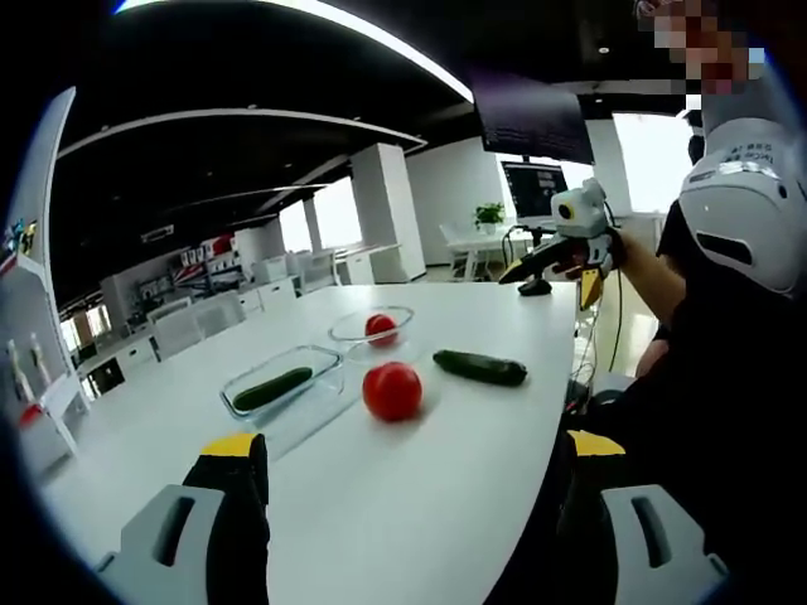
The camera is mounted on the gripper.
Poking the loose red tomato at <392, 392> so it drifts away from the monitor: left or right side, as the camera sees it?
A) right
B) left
A
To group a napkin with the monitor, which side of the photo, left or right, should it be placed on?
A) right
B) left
A
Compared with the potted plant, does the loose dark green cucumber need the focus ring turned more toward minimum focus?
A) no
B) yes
B
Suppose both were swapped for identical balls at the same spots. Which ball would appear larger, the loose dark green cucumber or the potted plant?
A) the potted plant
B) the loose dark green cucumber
B
